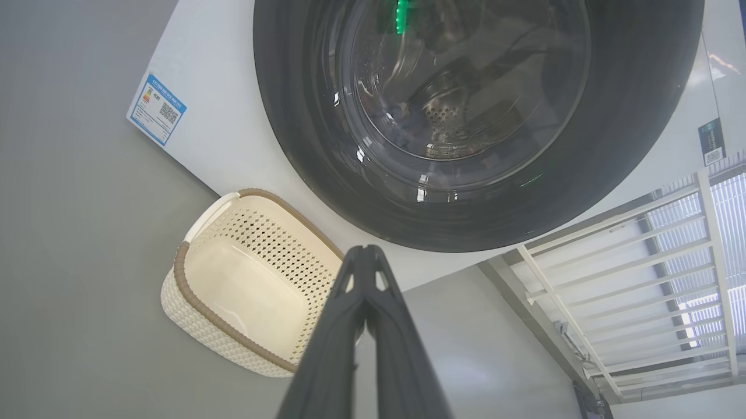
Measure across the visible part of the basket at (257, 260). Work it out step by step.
True span: about 24.4 cm
Edge pixels: (218, 353), (283, 201)
Apparent span = sqrt((283 - 218)^2 + (353 - 201)^2) = 165 px
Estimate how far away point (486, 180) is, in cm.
40.3
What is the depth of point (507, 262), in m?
1.699
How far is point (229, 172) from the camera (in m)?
0.496
